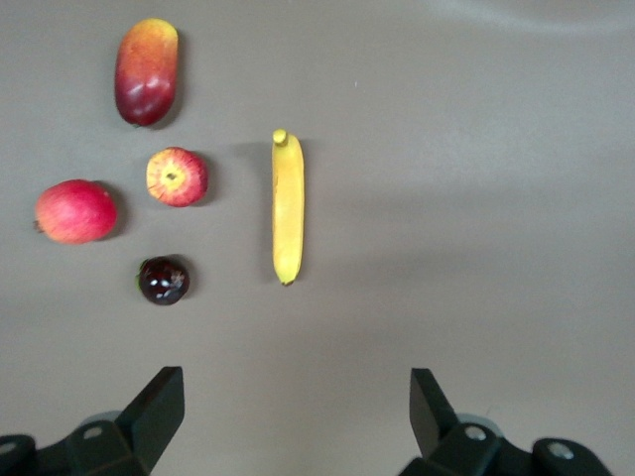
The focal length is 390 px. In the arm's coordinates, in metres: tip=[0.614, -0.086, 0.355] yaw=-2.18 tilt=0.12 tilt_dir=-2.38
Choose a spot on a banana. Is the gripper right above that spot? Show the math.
Banana: at (288, 208)
Spot straight below the gripper: (281, 264)
Gap right in the picture ≈ 0.010 m
Gap up in the picture ≈ 0.069 m
Picture right, in the arm's axes = (cos(yaw), sin(yaw)) = (cos(-2.18), sin(-2.18)) = (-0.572, -0.820)
Picture up, in the arm's axes = (-sin(yaw), cos(yaw)) = (0.820, -0.572)
Move = gap right × picture right + gap up × picture up = 0.010 × (-0.572, -0.820) + 0.069 × (0.820, -0.572) = (0.051, -0.048) m
New position = tip + move = (0.614, -0.086) + (0.051, -0.048) = (0.665, -0.134) m
Length of the move = √(0.051² + (-0.048)²) = 0.070 m
Lined up (within 0.02 m)? 0.070 ≥ 0.02, so no
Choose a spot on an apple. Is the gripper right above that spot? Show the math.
Apple: at (177, 176)
Spot straight below the gripper: (281, 264)
Gap right in the picture ≈ -0.114 m
Gap up in the picture ≈ 0.109 m
Picture right, in the arm's axes = (cos(yaw), sin(yaw)) = (cos(-2.18), sin(-2.18)) = (-0.572, -0.820)
Picture up, in the arm's axes = (-sin(yaw), cos(yaw)) = (0.820, -0.572)
Move = gap right × picture right + gap up × picture up = -0.114 × (-0.572, -0.820) + 0.109 × (0.820, -0.572) = (0.155, 0.031) m
New position = tip + move = (0.614, -0.086) + (0.155, 0.031) = (0.769, -0.055) m
Length of the move = √(0.155² + 0.031²) = 0.158 m
Lined up (within 0.02 m)? 0.158 ≥ 0.02, so no
